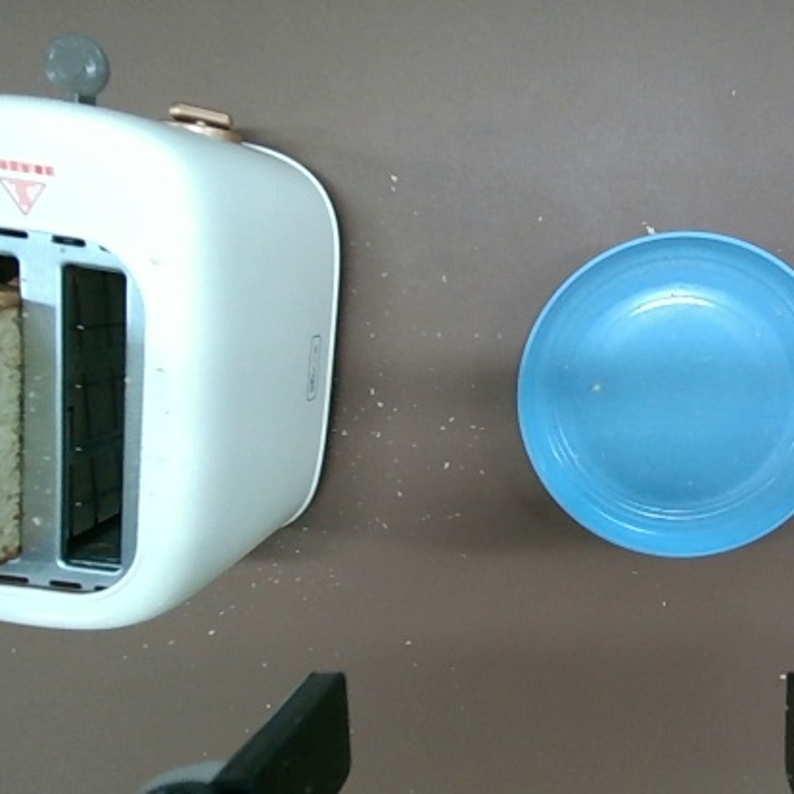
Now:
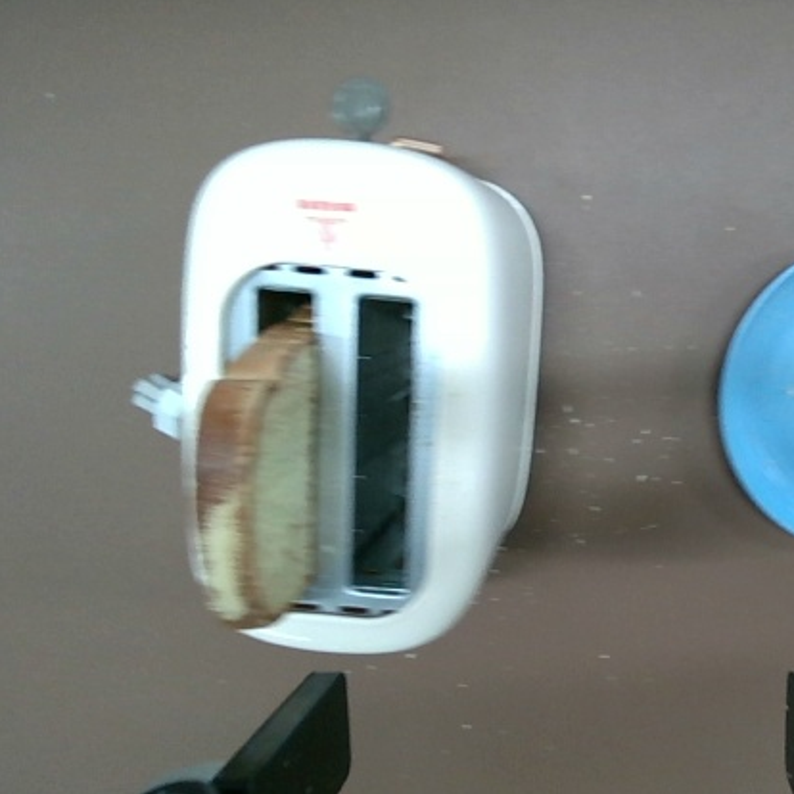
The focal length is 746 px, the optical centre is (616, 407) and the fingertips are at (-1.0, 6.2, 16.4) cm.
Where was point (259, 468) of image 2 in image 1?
out of view
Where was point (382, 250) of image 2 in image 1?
[85, 217]
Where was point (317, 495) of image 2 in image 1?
[22, 465]
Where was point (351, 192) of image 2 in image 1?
[49, 155]
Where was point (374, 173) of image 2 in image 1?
[76, 136]
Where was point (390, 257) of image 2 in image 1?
[93, 226]
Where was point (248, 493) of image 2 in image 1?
out of view
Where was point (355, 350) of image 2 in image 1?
[61, 318]
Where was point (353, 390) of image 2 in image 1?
[60, 359]
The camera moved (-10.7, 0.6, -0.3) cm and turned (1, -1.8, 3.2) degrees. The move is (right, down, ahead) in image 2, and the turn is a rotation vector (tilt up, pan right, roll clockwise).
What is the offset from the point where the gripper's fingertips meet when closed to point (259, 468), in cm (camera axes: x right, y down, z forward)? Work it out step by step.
In image 1: out of view, so can't triangulate
Depth ≈ 25.4 cm
Right of the camera = (x − centre x) × depth / focal length = (259 − 616) × 25.4 / 746 = -12.2 cm
Down from the camera = (y − centre y) × depth / focal length = (468 − 407) × 25.4 / 746 = 2.1 cm
From the fingertips = (right, down, depth) − fingertips = (-12.2, 2.1, 25.4) − (-1.0, 6.2, 16.4) = (-11.2, -4.1, 9.0) cm
If I closed now, would that point be between the fingertips? no
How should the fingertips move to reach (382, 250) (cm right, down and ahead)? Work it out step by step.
In image 1: (85, 217)
Lens distortion: small
Without the rotation = (85, 217) rotated by (-1, 1.8, -3.2) degrees = (112, 263)
Parallax in x = 112 − 382 = -270 px
Pixels from centre = 112 − 616 = -504 px
Depth = (focal length × move right − pixels from centre × move ahead) / parallax = (746 × (-10.7) − (-504) × (-0.3)) / (-270) = (-7982.2 − 151.2) / (-270) = -8133.4 / (-270) = 30.1 cm
Right of the camera = (x − centre x) × depth / focal length = (382 − 616) × 30.1 / 746 = -9.4 cm
Down from the camera = (y − centre y) × depth / focal length = (250 − 407) × 30.1 / 746 = -6.3 cm
From the fingertips = (right, down, depth) − fingertips = (-9.4, -6.3, 30.1) − (-1.0, 6.2, 16.4) = (-8.4, -12.5, 13.7) cm
If I closed now, would that point be between the fingertips? no
